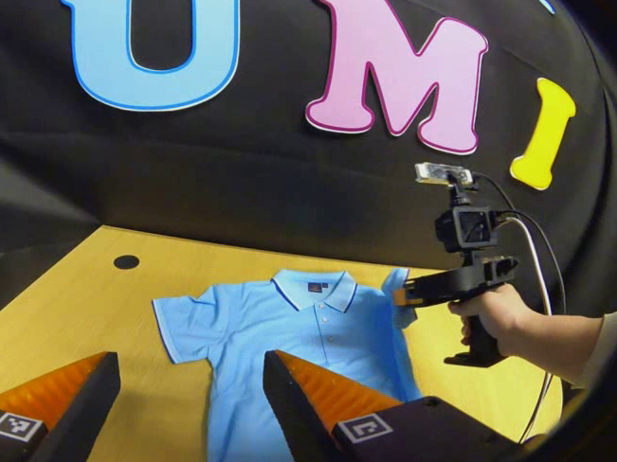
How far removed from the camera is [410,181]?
55.3 centimetres

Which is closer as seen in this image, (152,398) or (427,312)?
(152,398)

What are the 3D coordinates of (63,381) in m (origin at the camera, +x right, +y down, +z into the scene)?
(-0.096, 0.078, 0.085)

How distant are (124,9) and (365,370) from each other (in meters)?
0.722

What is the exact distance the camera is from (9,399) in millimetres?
55

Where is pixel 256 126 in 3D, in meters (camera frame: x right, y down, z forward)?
(-0.074, -0.188, 0.458)

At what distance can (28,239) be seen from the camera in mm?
477

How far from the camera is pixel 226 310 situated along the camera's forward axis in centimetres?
47.3

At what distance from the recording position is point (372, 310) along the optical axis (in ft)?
1.736

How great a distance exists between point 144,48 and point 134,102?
10.7cm

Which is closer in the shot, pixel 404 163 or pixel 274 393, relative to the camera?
pixel 274 393

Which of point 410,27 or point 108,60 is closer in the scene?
point 108,60

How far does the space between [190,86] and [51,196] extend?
0.417m

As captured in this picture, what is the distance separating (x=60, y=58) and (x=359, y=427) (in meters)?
0.632

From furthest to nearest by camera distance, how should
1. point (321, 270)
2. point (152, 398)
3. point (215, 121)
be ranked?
point (321, 270) → point (215, 121) → point (152, 398)

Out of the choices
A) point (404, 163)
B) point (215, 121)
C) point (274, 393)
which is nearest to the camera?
point (274, 393)

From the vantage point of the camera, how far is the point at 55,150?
0.413 m

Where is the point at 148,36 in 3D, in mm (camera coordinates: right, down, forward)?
(-215, -350, 337)

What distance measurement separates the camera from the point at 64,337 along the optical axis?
30.5 centimetres

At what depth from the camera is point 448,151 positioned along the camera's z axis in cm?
52.0

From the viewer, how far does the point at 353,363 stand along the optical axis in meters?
0.404

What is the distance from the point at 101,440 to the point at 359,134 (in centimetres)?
59.8

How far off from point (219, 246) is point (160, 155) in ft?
0.856
